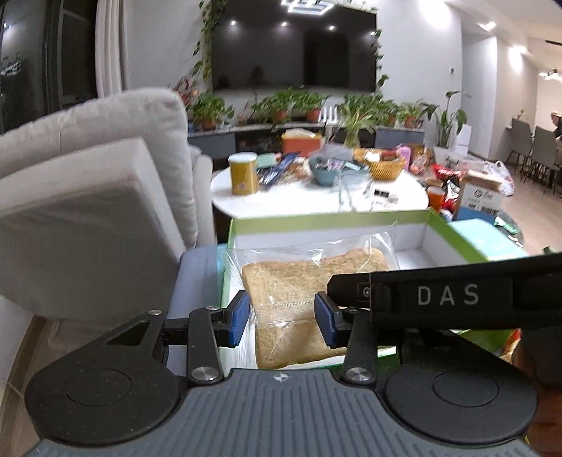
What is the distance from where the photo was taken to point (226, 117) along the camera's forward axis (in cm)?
206.6

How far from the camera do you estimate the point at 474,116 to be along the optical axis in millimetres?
2731

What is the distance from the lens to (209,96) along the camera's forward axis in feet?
6.32

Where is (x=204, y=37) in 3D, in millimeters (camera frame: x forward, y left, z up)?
(1710, 657, 1686)

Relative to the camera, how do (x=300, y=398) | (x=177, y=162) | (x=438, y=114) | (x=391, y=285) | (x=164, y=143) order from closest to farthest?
(x=300, y=398) → (x=391, y=285) → (x=164, y=143) → (x=177, y=162) → (x=438, y=114)

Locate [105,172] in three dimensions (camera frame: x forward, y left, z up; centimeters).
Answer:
(23.6, 19.2, 6.9)

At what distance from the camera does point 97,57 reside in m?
1.25

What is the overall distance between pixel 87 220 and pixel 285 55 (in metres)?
2.32

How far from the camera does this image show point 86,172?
0.23 meters

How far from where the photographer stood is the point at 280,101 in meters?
2.05

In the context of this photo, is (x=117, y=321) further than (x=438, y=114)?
No

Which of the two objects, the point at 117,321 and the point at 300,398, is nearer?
the point at 300,398

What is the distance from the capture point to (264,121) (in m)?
2.16

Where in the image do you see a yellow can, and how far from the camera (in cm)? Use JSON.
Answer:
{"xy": [242, 174], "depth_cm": 76.0}

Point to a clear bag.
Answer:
[299, 278]

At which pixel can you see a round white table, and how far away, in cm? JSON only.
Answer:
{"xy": [299, 200], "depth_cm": 75.3}

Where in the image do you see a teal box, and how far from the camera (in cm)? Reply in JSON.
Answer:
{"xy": [485, 239], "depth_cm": 37.4}

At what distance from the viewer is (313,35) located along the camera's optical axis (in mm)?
1879

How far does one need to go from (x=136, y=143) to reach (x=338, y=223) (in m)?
0.27

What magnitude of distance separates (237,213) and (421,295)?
0.64 m

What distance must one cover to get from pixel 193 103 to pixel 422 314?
7.628ft

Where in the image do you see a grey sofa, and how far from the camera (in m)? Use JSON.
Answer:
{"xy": [88, 176], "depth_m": 0.231}
